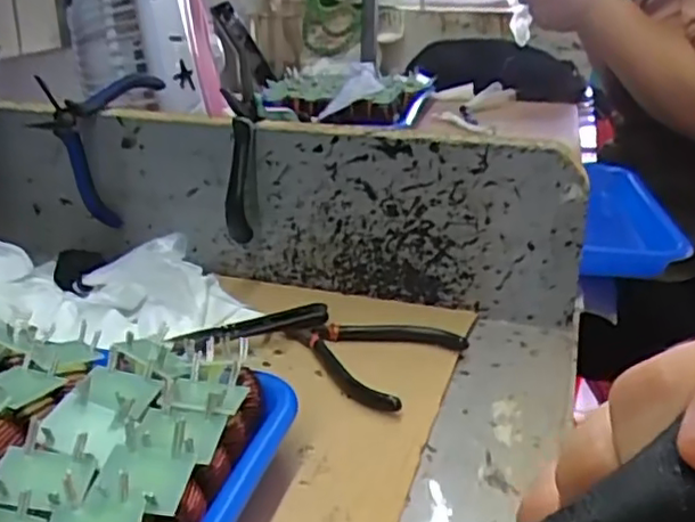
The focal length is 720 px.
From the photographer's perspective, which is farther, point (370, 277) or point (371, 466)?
point (370, 277)

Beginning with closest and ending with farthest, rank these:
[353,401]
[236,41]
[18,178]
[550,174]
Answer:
[353,401]
[550,174]
[18,178]
[236,41]

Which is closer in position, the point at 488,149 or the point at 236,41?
the point at 488,149

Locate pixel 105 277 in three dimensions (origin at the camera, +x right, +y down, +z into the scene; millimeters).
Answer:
(-167, 11, 492)

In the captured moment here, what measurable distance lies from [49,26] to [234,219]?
61.3cm

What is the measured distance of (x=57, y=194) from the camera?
1.855 feet

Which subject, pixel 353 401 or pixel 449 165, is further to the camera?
pixel 449 165

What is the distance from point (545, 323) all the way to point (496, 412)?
0.352 ft

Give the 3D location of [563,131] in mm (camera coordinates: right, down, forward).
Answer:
(317, -190, 1049)

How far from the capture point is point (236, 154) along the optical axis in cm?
49.2

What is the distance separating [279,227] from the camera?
0.52m

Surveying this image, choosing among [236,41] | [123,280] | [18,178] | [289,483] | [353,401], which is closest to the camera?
[289,483]

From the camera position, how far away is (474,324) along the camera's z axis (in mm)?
493

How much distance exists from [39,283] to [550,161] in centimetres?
36.8

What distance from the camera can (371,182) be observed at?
0.48m

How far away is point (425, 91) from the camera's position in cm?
102.6

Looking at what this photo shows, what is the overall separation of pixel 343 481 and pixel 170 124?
0.966ft

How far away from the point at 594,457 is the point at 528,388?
29.6 cm

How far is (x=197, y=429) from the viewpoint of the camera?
1.018 feet

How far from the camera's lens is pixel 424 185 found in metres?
0.47

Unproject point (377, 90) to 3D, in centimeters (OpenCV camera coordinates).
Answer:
(3.9, -21.9, 91.9)

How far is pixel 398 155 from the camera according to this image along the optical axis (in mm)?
464

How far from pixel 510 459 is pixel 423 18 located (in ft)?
3.27
